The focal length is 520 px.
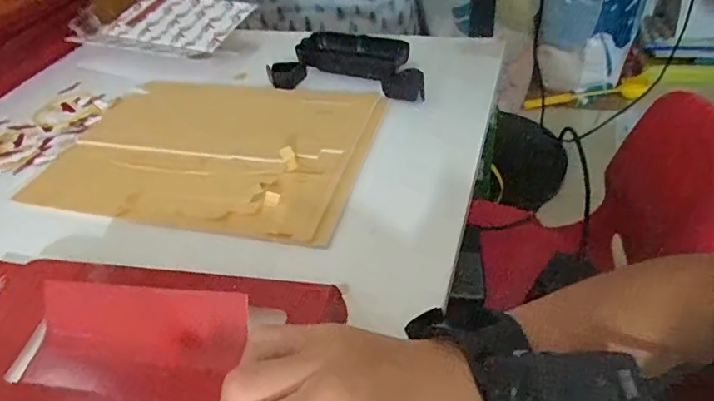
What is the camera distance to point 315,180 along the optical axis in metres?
0.385

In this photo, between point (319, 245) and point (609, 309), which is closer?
point (609, 309)

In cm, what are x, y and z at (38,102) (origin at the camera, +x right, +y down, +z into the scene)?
(-32.4, -10.0, 52.8)

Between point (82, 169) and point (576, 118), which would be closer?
point (82, 169)

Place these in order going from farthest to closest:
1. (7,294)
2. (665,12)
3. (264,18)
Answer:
1. (665,12)
2. (264,18)
3. (7,294)

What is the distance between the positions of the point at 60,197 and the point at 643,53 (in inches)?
62.40

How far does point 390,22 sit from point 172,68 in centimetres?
99.2

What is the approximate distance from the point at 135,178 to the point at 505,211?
51.3 cm

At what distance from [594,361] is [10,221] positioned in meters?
0.393

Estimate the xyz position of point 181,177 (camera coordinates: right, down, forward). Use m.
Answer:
(-0.136, -0.018, 0.403)

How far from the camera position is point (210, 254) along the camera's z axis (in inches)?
13.78

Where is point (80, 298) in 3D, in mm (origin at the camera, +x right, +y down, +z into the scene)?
(-156, 55, 293)

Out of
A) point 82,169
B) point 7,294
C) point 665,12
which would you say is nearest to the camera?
point 7,294

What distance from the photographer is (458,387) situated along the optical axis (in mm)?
216

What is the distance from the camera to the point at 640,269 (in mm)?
300

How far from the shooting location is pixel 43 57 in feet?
2.074

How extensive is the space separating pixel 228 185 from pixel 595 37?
1.351 m

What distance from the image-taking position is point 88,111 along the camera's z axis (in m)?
0.500

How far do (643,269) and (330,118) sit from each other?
0.260m

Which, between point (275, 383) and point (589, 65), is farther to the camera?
point (589, 65)

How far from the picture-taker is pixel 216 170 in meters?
0.406

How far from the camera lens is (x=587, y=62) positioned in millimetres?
1477

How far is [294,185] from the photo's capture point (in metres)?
0.384
